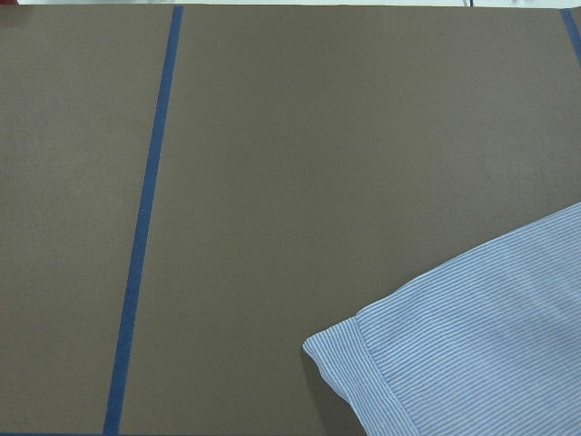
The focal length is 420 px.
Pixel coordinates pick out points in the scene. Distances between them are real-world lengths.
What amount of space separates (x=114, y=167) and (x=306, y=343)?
0.698ft

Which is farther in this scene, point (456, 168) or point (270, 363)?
point (456, 168)

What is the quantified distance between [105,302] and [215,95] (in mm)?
200

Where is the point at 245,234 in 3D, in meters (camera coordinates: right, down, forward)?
(-0.035, 0.011, 0.328)

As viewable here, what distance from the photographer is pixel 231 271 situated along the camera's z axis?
0.316m

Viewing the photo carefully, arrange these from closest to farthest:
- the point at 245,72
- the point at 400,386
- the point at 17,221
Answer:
the point at 400,386
the point at 17,221
the point at 245,72

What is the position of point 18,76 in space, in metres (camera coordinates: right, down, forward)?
(-0.254, -0.134, 0.391)

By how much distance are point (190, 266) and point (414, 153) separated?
207mm

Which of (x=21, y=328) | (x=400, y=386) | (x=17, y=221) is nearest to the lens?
(x=400, y=386)

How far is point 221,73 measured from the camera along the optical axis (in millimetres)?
394

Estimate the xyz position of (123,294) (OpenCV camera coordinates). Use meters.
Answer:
(-0.123, 0.054, 0.309)

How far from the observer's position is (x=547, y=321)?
29.9 cm

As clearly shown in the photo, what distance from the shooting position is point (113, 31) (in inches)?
16.34

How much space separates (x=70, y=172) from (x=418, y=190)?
0.942 ft

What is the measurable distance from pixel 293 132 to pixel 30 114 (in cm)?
23.4

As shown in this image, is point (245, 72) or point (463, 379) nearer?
point (463, 379)

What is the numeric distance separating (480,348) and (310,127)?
8.60 inches

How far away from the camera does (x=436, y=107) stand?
378 millimetres

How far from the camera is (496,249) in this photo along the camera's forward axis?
0.322 m

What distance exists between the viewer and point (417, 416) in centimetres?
26.7

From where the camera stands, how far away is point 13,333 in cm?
29.7

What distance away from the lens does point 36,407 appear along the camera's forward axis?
27.8 cm
